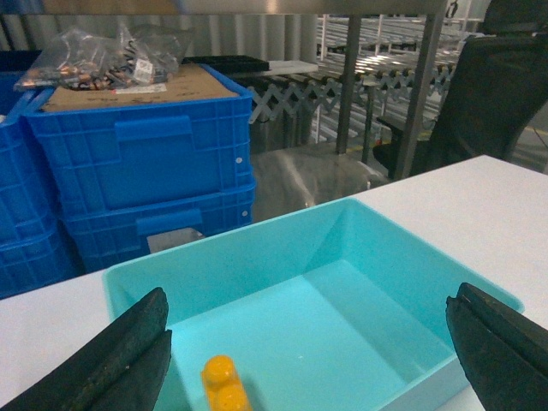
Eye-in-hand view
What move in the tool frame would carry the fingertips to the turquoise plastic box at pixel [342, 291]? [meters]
It's 0.070 meters to the right, 0.249 meters down and 0.265 meters forward in the gripper's frame.
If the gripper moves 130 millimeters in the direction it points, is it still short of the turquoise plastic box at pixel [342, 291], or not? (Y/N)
Y
